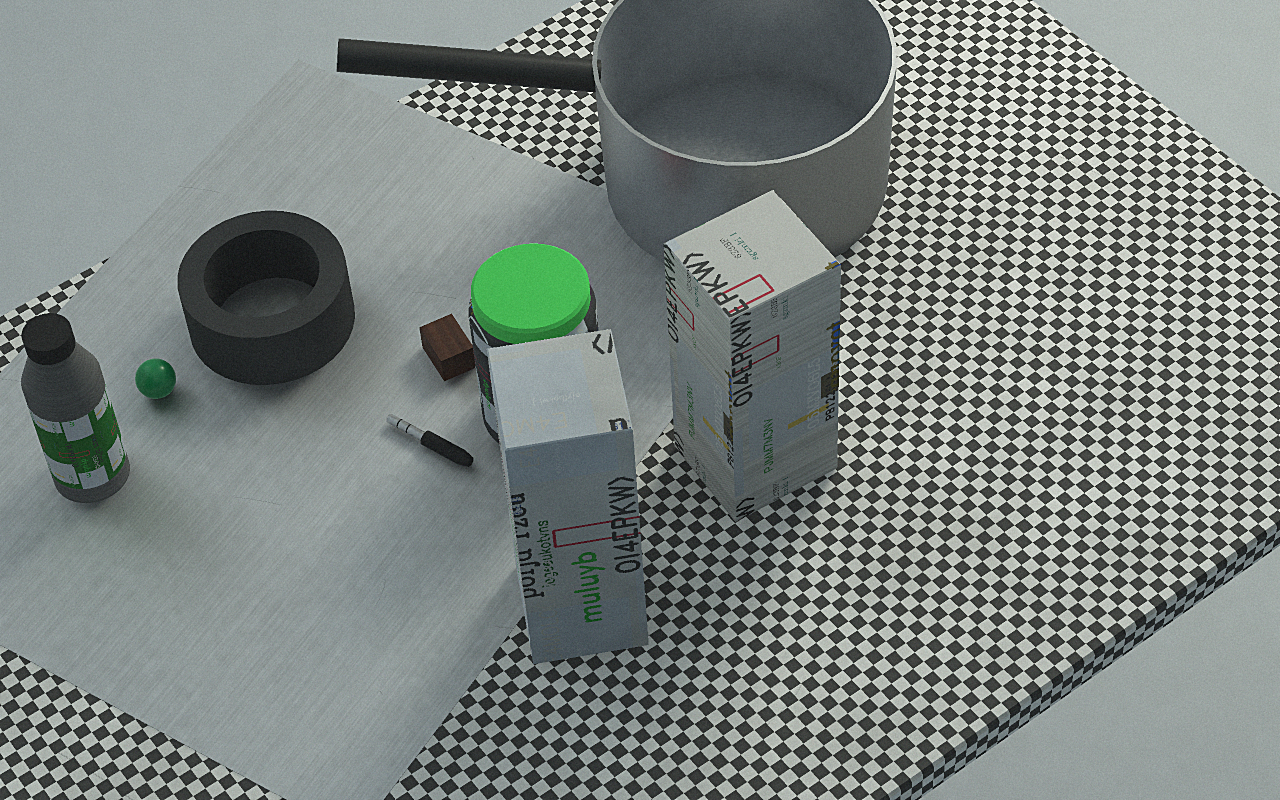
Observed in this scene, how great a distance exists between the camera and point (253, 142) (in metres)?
1.967

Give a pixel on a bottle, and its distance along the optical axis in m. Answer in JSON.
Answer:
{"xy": [72, 412], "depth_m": 1.705}

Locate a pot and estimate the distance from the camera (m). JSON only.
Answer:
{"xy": [712, 107], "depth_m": 1.963}

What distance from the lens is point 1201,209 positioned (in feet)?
6.199

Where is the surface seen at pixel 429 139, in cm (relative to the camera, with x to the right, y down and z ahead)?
(-14.7, -18.2, 196.2)

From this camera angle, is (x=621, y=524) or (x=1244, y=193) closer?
(x=621, y=524)

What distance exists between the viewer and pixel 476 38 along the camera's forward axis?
297.3cm

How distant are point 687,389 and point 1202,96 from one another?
1.322 metres

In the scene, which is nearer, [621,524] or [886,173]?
[621,524]

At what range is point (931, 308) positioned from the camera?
184.5 cm

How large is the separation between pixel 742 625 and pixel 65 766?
41.1 cm

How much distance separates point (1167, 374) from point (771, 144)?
326mm

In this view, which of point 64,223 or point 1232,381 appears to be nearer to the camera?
point 1232,381

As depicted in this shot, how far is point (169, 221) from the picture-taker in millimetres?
1923

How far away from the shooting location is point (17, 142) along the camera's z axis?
2.906 m

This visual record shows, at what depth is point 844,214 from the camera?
1847mm

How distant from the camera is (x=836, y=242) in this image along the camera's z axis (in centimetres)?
186.4

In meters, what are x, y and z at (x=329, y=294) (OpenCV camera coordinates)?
(-0.201, -0.068, 1.811)

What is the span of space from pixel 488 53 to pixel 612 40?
96 millimetres
